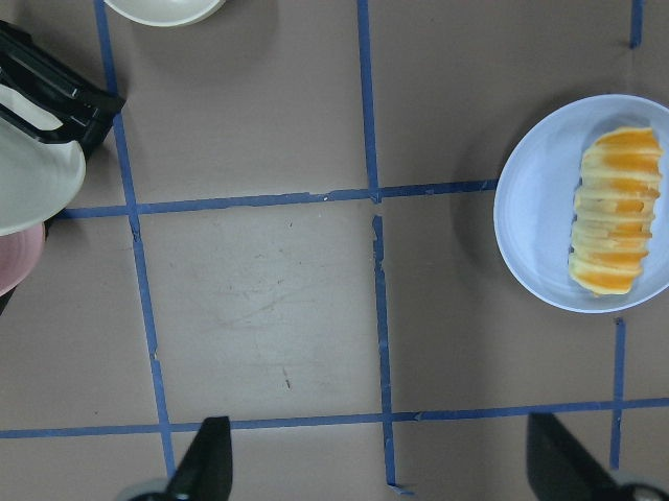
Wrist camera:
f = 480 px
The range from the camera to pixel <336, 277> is 0.49 metres.
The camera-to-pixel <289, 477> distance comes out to 0.54 metres.
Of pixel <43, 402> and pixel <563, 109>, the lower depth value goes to pixel <563, 109>.
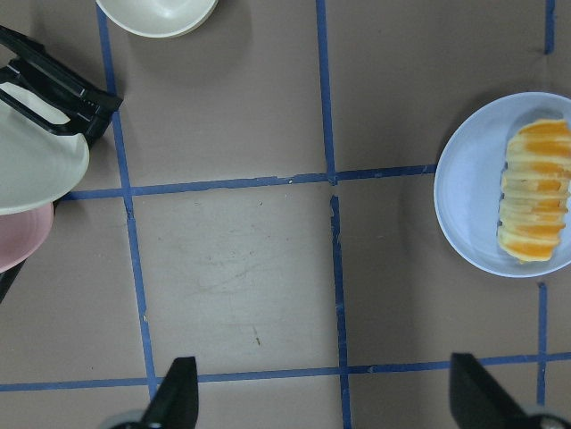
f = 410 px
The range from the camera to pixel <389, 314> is 0.50 metres.
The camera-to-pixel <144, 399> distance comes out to 0.53 metres.
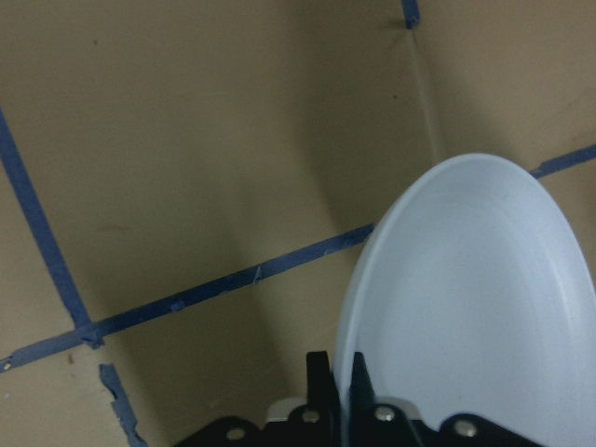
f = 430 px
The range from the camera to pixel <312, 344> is 0.28 metres.
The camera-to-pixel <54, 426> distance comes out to 0.26 metres.
